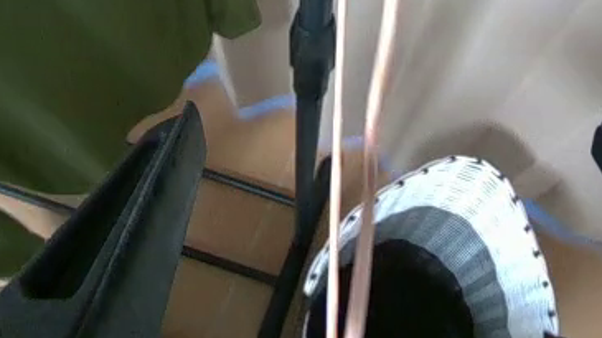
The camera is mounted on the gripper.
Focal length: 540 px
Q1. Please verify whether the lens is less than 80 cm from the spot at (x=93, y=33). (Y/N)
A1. Y

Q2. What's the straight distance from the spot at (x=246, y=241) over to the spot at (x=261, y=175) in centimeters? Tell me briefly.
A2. Roughly 13.5 cm.

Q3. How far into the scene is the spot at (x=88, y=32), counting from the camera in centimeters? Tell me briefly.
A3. About 51.3 cm from the camera.

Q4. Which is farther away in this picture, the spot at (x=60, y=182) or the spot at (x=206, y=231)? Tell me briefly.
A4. The spot at (x=206, y=231) sits farther back.

